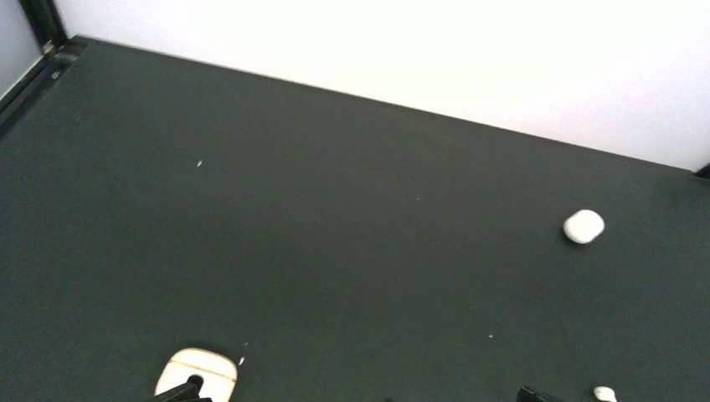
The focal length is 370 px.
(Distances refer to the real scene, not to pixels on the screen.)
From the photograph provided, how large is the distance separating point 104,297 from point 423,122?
1.538ft

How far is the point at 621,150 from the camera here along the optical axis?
27.20 inches

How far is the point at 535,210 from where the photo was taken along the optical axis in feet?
1.70

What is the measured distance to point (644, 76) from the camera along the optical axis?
1.863ft

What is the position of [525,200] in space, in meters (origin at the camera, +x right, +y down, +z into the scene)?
(0.243, -0.005, 0.527)

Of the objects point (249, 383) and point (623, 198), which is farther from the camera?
point (623, 198)

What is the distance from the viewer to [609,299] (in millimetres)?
453

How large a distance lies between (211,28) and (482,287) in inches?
19.42

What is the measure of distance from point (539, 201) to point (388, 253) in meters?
0.27

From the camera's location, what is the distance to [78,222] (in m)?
0.34

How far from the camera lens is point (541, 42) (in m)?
0.52

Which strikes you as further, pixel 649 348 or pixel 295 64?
pixel 295 64

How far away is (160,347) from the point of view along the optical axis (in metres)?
0.29

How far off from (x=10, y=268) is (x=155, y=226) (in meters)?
0.11

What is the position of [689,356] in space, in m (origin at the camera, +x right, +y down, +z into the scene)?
(0.395, 0.182, 0.430)

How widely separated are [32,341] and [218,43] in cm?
41.9

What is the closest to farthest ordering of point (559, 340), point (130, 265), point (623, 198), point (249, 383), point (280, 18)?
point (249, 383)
point (130, 265)
point (559, 340)
point (280, 18)
point (623, 198)

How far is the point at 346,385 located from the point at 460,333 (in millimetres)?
132

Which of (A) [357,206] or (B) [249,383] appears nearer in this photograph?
(B) [249,383]

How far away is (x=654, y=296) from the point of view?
47.7cm

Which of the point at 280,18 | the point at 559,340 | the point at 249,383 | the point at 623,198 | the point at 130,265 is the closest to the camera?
the point at 249,383

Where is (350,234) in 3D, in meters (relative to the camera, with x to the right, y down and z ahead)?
(-0.009, 0.034, 0.411)

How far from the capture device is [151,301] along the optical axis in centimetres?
31.3
